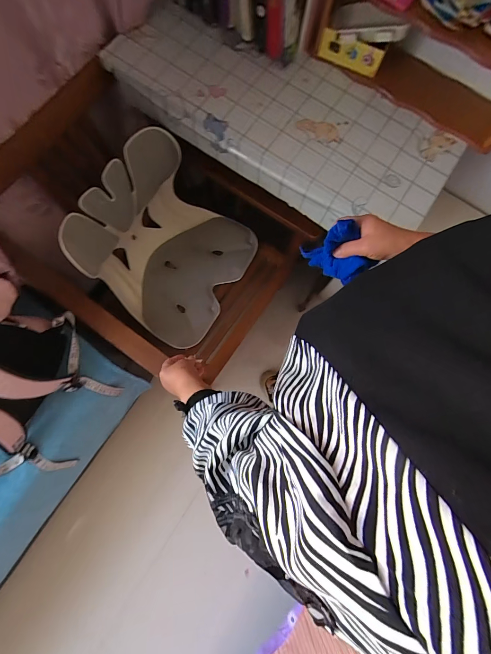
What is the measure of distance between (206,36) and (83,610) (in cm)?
204.3

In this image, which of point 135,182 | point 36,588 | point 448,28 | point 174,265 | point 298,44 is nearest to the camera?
point 448,28

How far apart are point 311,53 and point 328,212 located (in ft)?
1.288

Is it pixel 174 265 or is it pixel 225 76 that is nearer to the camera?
pixel 225 76

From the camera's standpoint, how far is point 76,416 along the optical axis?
2.720 feet

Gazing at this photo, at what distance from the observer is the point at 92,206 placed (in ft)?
2.565

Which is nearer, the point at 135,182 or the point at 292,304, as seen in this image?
the point at 135,182

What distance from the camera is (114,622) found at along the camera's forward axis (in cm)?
131.8

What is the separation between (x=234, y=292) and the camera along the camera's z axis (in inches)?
41.66

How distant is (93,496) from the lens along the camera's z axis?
1.401 metres

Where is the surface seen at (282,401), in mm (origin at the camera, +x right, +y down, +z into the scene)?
(27, 55, 228)

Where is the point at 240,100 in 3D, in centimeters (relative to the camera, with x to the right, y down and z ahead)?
(-1.1, -51.4, 70.2)

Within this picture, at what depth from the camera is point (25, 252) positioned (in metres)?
0.809

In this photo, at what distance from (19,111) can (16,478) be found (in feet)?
2.914

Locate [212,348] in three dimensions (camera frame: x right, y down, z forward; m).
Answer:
(-0.107, 0.069, 0.998)

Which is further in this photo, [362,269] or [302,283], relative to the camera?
[302,283]

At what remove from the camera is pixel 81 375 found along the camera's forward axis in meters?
0.823

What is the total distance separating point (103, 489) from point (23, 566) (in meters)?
0.368

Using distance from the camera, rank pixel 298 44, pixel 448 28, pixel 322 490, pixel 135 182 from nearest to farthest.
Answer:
pixel 322 490
pixel 448 28
pixel 298 44
pixel 135 182

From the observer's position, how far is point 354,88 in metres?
0.730

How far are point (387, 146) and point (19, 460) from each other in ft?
3.861

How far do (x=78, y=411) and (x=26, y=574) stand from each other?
974mm

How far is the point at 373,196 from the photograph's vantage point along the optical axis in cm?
66.3
